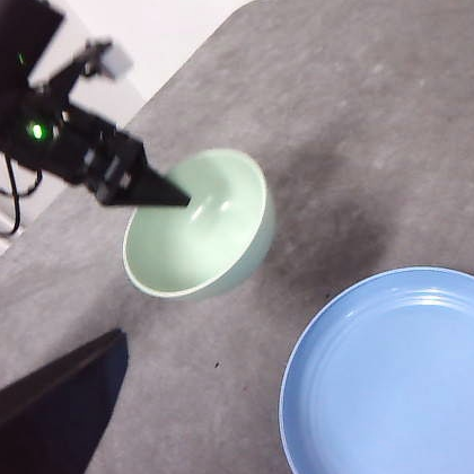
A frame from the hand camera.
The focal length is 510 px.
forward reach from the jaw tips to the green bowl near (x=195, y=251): 31.4 cm
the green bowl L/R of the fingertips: left
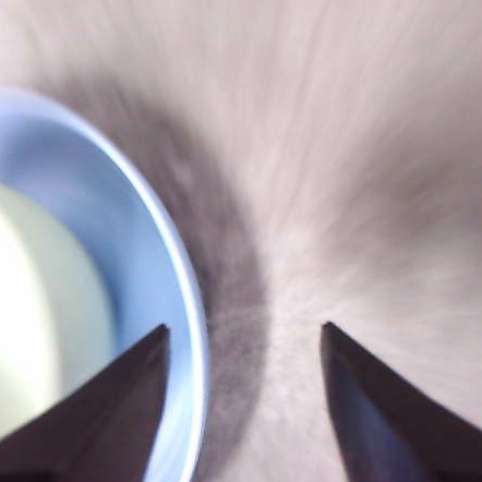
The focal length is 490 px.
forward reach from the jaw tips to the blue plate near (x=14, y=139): 11.7 cm
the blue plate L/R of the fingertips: left
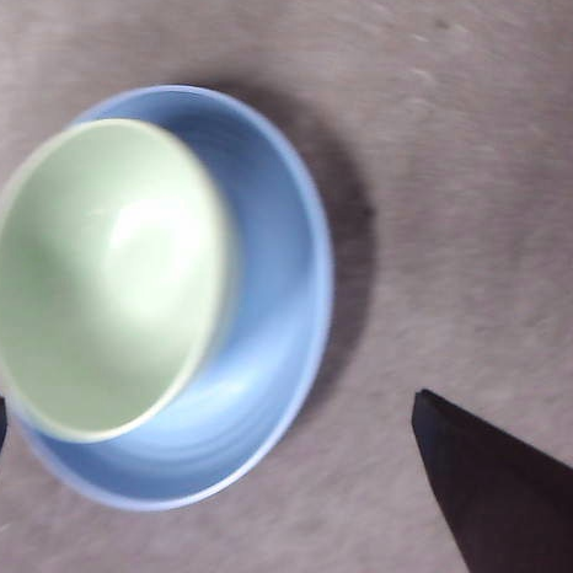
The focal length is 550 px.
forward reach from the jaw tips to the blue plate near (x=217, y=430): 11.6 cm
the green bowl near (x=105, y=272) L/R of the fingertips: left
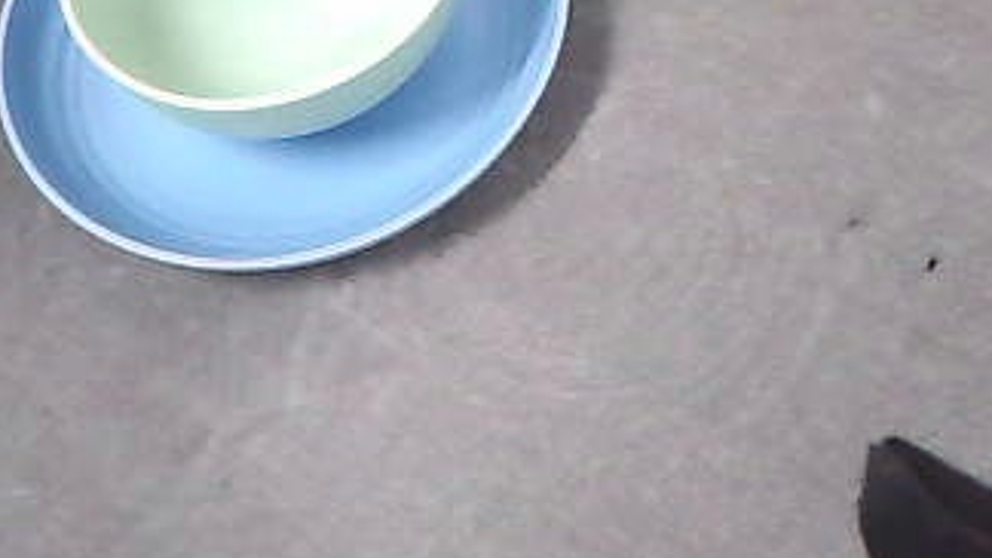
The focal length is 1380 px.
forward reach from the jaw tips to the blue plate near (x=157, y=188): 32.2 cm
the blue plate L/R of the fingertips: left
